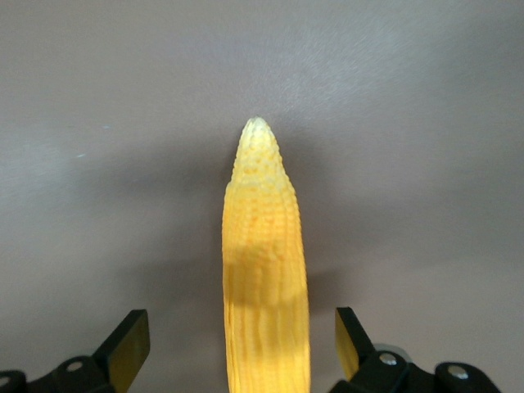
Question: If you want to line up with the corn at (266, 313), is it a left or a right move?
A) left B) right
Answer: B

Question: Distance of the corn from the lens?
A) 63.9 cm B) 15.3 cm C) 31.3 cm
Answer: B

